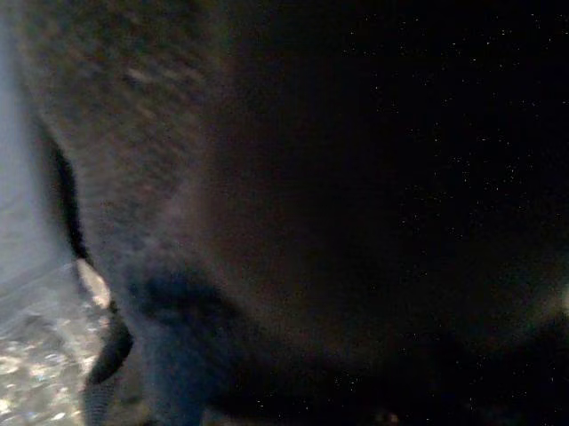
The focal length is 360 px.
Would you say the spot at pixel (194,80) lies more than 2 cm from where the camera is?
Yep
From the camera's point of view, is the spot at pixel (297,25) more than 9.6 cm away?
Nope
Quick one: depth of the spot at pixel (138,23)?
4.0 cm
